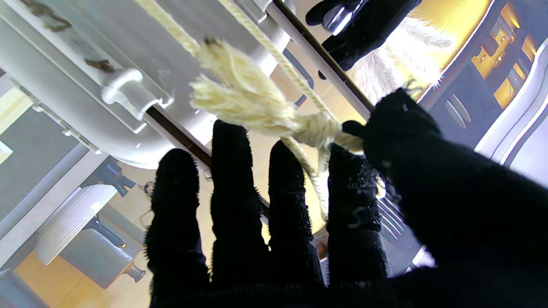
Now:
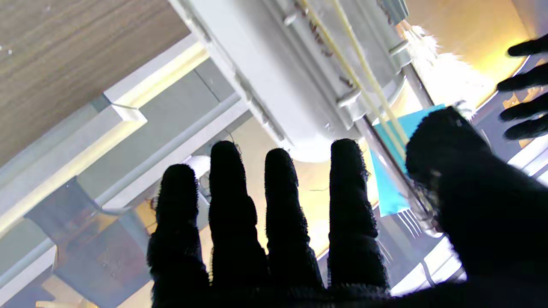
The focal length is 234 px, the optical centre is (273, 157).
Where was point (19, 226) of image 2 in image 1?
out of view
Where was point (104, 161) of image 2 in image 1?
out of view
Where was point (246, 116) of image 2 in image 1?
hidden
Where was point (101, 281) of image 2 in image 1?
out of view
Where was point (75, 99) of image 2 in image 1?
out of view
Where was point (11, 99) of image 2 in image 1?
out of view
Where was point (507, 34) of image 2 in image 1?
out of view
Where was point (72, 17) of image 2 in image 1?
out of view
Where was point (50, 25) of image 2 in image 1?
out of view
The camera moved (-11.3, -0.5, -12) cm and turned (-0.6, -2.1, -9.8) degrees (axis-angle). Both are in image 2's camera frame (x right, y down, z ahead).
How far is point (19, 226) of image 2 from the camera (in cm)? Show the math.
Same point in image 1: out of view, so can't triangulate
Depth by eye ≈ 44.5 cm
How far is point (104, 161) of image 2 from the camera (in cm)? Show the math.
Same point in image 1: out of view, so can't triangulate
Depth by eye ≈ 46.3 cm
